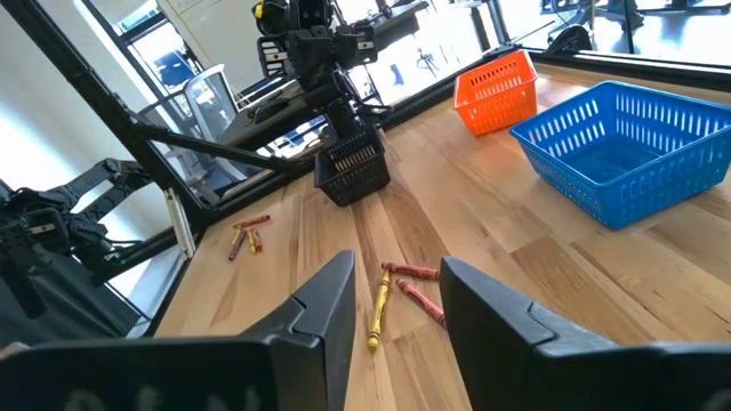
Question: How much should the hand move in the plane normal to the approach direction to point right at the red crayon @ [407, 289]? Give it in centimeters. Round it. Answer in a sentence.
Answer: The sideways and vertical offset from the gripper's axis to the red crayon @ [407, 289] is 2 cm to the right and 14 cm down.

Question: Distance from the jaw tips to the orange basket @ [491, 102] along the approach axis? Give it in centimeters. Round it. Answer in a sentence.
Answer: Measured along the approach axis, the fingertips are short of the orange basket @ [491, 102] by 42 cm.

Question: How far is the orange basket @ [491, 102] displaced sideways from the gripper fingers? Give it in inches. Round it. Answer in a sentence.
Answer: Seen from the wrist camera, the orange basket @ [491, 102] is offset from the fingertips by 6 in to the right.

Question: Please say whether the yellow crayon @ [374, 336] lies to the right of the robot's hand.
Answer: no

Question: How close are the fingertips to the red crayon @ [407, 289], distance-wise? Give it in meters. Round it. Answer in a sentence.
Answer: From the end effector fingertips to the red crayon @ [407, 289] it is 0.24 m.

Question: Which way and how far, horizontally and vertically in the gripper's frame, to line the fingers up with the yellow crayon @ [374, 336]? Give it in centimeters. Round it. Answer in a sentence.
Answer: To center the yellow crayon @ [374, 336] on the tool axis, the gripper moves 1 cm to the left and 16 cm down.

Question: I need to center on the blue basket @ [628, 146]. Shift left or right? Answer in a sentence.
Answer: For alignment with the blue basket @ [628, 146], the direction of travel is right.

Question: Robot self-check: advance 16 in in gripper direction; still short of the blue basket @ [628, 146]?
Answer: no

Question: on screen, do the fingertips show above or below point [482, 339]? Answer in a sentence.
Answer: In the photo, the fingertips are above point [482, 339].

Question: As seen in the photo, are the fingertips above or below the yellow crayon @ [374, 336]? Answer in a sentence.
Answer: In the photo, the fingertips are above the yellow crayon @ [374, 336].

